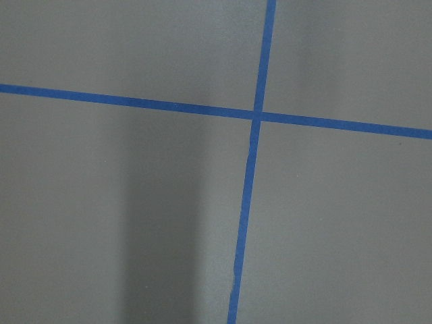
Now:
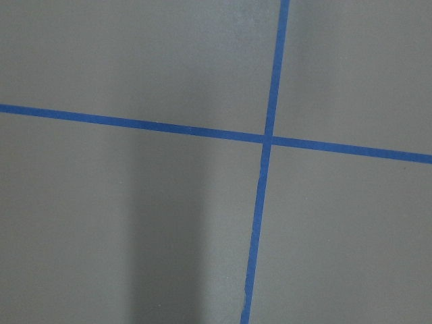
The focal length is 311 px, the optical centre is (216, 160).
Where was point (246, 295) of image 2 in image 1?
[236, 275]
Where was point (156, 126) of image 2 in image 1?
[142, 103]
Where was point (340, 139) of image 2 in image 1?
[333, 114]
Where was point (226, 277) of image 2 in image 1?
[215, 256]
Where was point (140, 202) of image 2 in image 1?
[128, 181]
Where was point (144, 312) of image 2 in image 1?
[133, 292]
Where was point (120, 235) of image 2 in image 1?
[108, 214]
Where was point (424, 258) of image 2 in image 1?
[420, 239]
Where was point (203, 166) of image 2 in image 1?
[191, 143]
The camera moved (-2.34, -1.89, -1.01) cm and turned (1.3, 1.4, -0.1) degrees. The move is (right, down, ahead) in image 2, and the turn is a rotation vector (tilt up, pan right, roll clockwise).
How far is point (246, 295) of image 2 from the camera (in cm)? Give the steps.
Match in image 1: (236, 275)
Lens distortion: small
With the camera's turn undone = (236, 275) rotated by (-1.3, -1.4, 0.1) degrees = (228, 283)
Shift in x = 228 - 246 = -18 px
Pixels from centre = 228 - 216 = 12 px
Depth = (focal length × move right - pixels from centre × move ahead) / shift = (311 × (-2.34) - 12 × (-1.01)) / (-18) = (-727.74 - (-12.12)) / (-18) = -715.62 / (-18) = 39.8 cm
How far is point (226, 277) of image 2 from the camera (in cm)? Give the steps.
Match in image 1: (215, 256)
Lens distortion: small
With the camera's turn undone = (215, 256) rotated by (-1.3, -1.4, 0.1) degrees = (207, 264)
Shift in x = 207 - 226 = -19 px
Pixels from centre = 207 - 216 = -9 px
Depth = (focal length × move right - pixels from centre × move ahead) / shift = (311 × (-2.34) - (-9) × (-1.01)) / (-19) = (-727.74 - 9.09) / (-19) = -736.83 / (-19) = 38.8 cm
